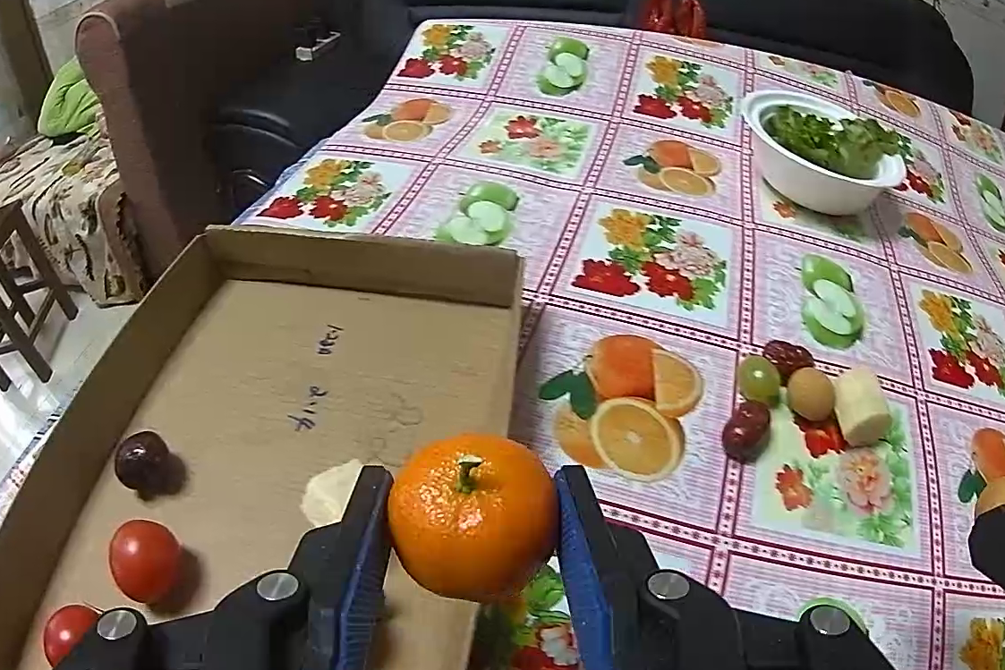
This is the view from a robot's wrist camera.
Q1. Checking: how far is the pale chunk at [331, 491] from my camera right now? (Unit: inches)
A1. 7.9 in.

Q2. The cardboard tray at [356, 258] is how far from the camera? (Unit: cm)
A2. 31.2 cm.

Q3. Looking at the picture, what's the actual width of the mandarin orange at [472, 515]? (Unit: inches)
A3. 1.4 in.

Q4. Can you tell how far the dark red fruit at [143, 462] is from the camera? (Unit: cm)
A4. 21.7 cm.

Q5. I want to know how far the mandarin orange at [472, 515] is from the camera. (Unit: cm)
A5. 10.1 cm.

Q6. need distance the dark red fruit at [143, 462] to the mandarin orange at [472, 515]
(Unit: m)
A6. 0.192 m.

